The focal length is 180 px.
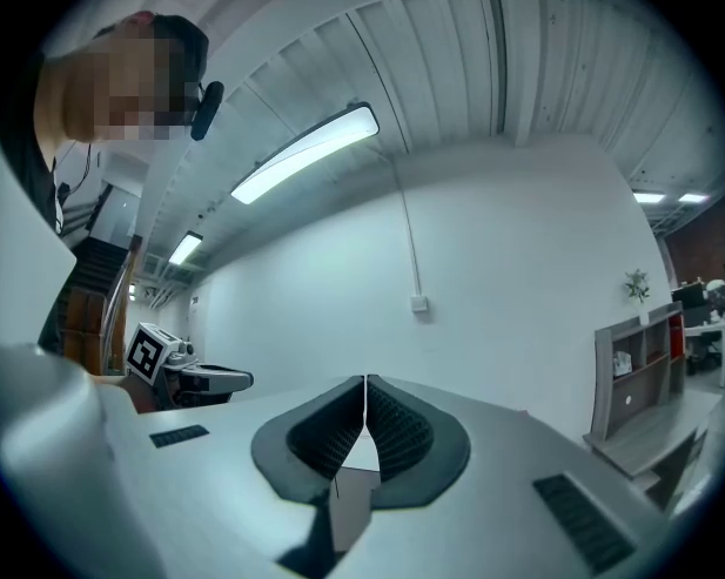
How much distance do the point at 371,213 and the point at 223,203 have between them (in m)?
1.687

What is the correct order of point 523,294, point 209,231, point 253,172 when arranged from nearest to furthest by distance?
1. point 523,294
2. point 253,172
3. point 209,231

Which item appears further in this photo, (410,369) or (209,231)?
(209,231)

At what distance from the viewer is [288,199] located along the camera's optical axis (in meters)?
1.706

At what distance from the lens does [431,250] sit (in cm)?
101.8

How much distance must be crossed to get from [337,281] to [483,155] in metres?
1.454

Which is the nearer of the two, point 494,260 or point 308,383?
point 494,260

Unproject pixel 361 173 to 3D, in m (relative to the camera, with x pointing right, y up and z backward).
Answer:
(-0.012, 1.041, -1.416)

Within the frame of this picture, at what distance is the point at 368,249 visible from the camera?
1210 millimetres

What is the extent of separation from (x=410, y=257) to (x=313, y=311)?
799 millimetres

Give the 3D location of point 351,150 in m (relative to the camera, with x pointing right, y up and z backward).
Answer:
(-0.089, 1.139, -1.235)

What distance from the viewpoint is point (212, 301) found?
2.171 metres

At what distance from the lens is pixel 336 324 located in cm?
119.2

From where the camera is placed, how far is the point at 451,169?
105.8 centimetres

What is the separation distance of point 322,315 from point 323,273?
0.323 meters

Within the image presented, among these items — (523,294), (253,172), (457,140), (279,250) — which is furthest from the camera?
(279,250)

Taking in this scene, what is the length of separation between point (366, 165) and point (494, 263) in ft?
4.302

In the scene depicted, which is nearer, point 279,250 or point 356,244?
point 356,244

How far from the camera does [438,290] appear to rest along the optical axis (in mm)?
956

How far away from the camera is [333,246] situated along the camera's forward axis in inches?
53.32

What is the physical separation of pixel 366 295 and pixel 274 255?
1.122 metres

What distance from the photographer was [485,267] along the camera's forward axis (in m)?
0.865

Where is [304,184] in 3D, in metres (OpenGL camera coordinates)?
(-0.569, 1.031, -1.555)
